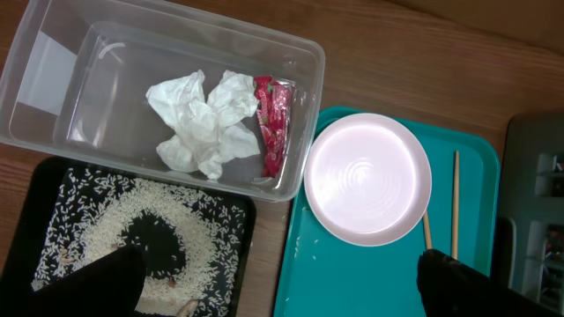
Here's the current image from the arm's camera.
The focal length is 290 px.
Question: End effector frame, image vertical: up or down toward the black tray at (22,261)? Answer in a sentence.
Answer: As shown by the wrist cam, the gripper reaches the black tray in aim by moving down.

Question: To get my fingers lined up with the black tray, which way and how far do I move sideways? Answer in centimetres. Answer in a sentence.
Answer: In the left-right direction, the black tray is displaced from the claw by 32.2 centimeters to the left.

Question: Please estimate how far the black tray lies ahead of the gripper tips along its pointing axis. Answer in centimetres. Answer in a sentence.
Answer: Counting only the direction the gripper points, the black tray is ahead of the jaw tips by 18.9 centimeters.

